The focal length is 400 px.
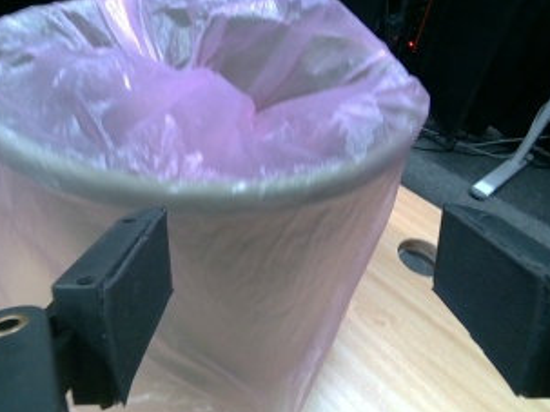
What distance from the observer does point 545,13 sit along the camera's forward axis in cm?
148.3

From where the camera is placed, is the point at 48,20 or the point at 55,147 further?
the point at 48,20

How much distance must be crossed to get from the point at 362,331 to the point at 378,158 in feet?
0.695

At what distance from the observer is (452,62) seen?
65.85 inches

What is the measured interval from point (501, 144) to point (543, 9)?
59.7 centimetres

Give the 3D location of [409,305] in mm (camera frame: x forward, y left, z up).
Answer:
(347, -117, -87)

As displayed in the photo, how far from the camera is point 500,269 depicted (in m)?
0.076

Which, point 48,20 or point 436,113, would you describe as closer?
point 48,20

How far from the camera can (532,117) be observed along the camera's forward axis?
1728mm

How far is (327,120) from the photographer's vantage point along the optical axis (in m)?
0.155

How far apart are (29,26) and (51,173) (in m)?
0.119

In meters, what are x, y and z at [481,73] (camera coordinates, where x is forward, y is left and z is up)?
(1.453, -0.765, 0.490)

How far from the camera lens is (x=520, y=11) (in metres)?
1.414

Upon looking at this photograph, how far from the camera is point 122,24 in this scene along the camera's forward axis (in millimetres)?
233

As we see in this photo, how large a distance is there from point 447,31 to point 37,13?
1865 mm

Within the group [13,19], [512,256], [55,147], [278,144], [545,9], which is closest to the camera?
[512,256]

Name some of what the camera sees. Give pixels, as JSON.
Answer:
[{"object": "bin", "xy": [187, 166]}]

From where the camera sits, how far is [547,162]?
1804 millimetres
